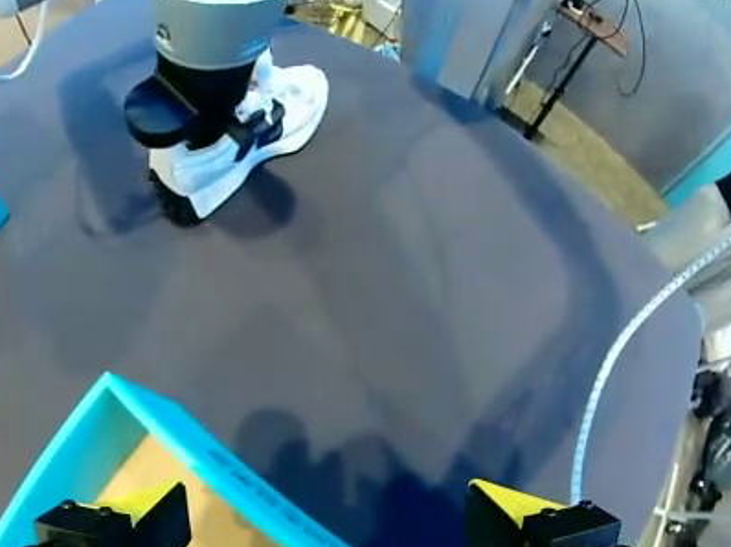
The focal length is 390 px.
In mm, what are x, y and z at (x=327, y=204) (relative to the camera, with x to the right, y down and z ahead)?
(-45, -85, 470)

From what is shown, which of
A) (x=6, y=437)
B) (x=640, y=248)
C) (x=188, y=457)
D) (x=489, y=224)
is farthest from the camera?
(x=640, y=248)

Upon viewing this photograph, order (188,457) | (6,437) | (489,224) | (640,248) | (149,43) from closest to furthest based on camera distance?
(188,457) → (6,437) → (489,224) → (640,248) → (149,43)

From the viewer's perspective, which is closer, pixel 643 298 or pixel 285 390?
pixel 285 390

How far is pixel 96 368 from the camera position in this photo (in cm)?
33.6

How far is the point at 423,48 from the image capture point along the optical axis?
0.876m

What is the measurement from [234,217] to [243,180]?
0.052m

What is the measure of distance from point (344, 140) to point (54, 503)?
0.541 metres

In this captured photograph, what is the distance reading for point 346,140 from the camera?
0.526 m

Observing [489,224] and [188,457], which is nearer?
[188,457]

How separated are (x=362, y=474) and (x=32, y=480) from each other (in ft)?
0.970

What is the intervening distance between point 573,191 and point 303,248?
0.453 m

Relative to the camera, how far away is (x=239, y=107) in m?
0.343

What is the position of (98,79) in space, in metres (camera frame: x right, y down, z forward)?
(-0.486, -0.400, 0.546)

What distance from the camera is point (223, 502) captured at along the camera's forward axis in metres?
0.299

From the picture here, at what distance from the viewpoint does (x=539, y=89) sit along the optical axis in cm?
208.7

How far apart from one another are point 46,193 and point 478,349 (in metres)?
0.627

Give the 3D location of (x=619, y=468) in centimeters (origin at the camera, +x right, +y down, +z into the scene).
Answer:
(34.7, 23.6, 38.5)

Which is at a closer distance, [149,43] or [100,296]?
[100,296]

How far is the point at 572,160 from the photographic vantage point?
5.999ft

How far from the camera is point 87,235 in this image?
40.2cm

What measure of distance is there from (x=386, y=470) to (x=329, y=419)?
77 mm

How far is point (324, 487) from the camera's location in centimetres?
32.7
